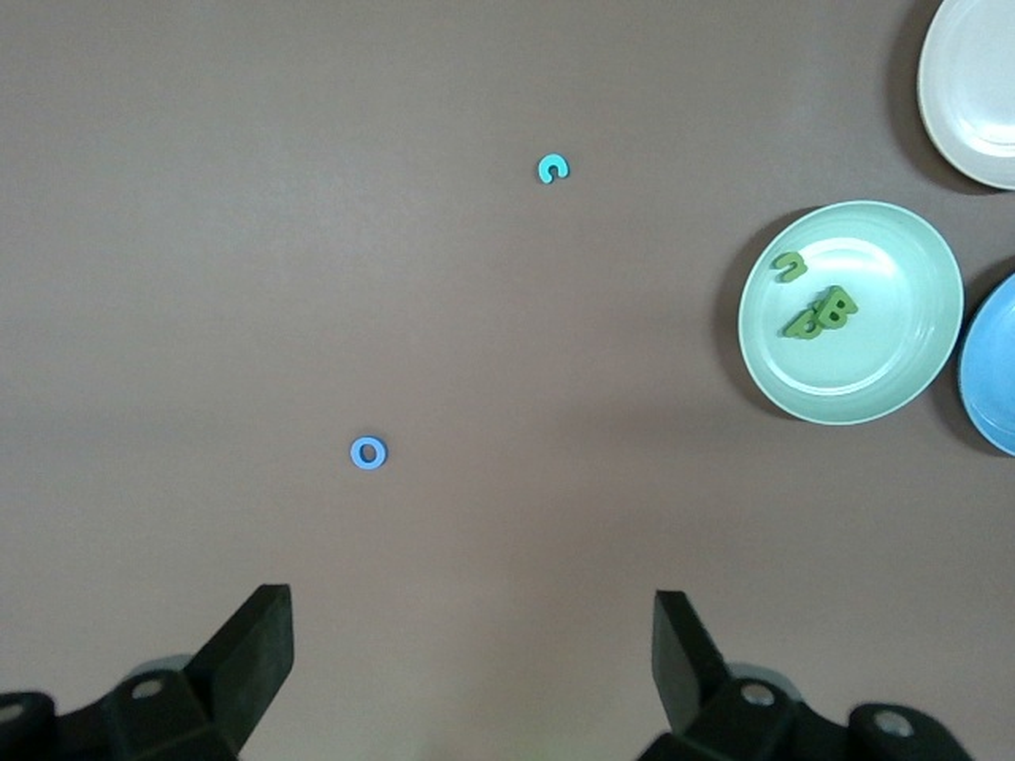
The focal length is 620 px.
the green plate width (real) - 194 mm
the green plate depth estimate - 568 mm
